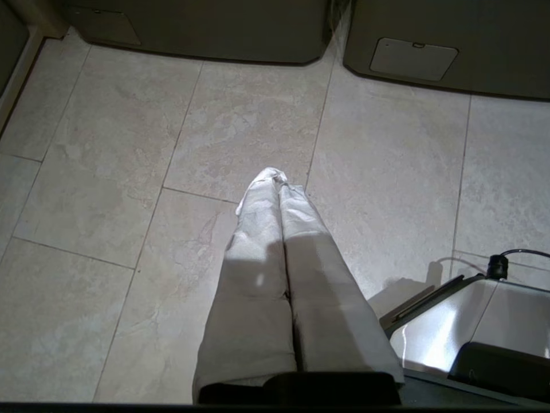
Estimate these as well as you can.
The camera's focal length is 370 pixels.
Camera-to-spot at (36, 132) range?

Around 0.978 metres.

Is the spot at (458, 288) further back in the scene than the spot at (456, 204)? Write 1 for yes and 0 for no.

0

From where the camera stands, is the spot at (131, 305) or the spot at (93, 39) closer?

The spot at (131, 305), it seems.

